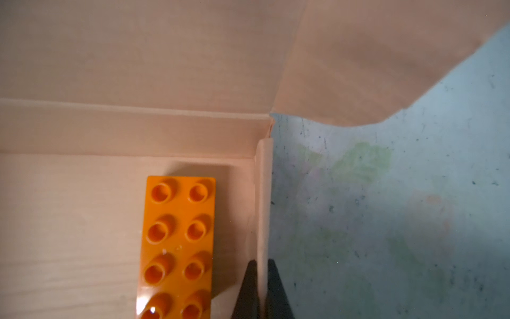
If the camera swivels sideways, in which direction, left or right, does the orange toy brick located at x=176, y=256 get centred before it is lost? left
Suppose someone insists the lid located at x=160, y=61 is not closer to the camera than the orange toy brick located at x=176, y=256. Are they wrong or right? wrong
